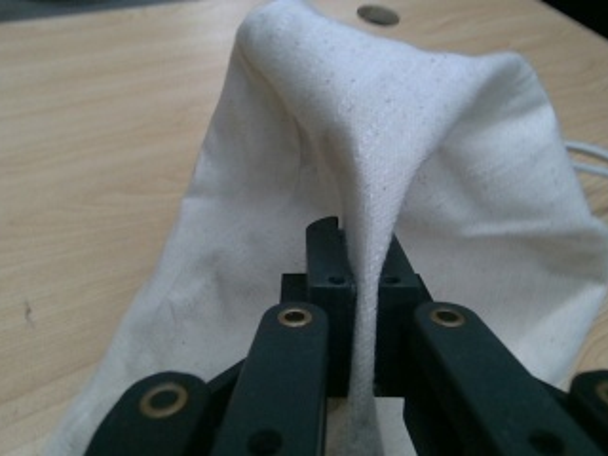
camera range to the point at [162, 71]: 35.0 centimetres
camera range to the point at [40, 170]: 26.8 centimetres
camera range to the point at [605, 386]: 5.6 centimetres
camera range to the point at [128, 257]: 23.6 centimetres
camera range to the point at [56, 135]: 28.8 centimetres
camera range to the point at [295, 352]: 6.4 centimetres
